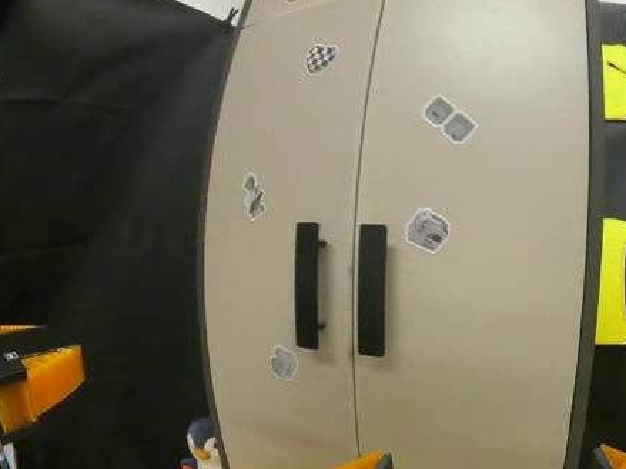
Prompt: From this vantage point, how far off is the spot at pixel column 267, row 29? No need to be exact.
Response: Around 0.61 m

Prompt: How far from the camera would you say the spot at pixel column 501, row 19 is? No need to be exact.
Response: Around 0.41 m

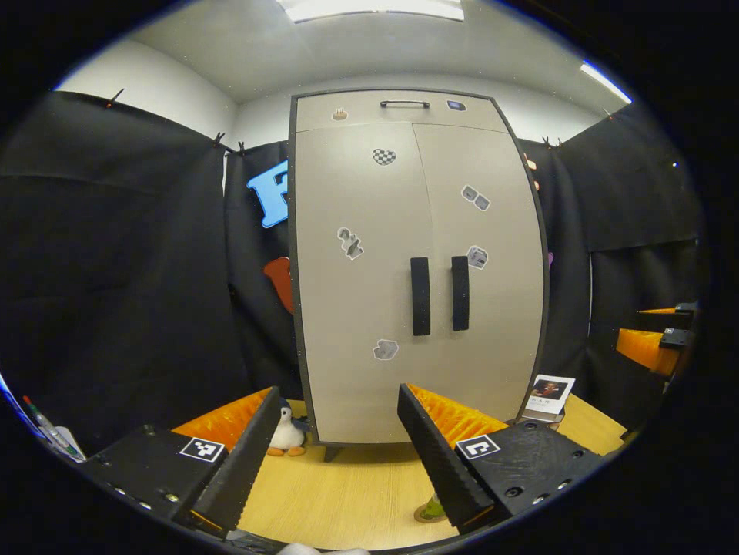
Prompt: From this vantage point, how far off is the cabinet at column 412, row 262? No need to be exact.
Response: Around 0.40 m

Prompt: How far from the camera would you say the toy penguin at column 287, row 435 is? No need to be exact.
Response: Around 0.56 m

